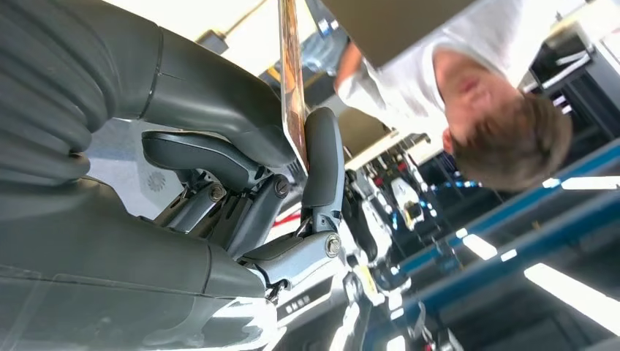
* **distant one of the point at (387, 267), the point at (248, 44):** point at (387, 267)
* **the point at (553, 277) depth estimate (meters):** 2.70
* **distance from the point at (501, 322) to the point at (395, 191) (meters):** 1.84
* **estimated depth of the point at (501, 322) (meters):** 2.92
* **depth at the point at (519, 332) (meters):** 2.73
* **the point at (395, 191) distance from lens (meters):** 4.16
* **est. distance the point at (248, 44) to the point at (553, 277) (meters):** 3.27
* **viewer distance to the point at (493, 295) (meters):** 3.34
